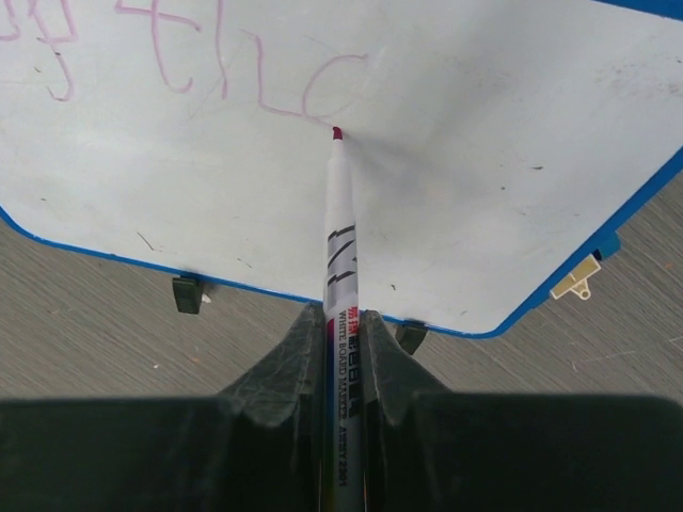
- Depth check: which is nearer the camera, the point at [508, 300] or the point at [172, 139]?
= point at [172, 139]
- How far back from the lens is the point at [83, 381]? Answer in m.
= 0.334
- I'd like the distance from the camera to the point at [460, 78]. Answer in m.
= 0.131
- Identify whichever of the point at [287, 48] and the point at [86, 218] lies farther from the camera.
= point at [86, 218]
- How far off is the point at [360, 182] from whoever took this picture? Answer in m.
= 0.182
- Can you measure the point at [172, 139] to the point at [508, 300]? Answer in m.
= 0.175
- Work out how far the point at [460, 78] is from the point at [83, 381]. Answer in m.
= 0.331
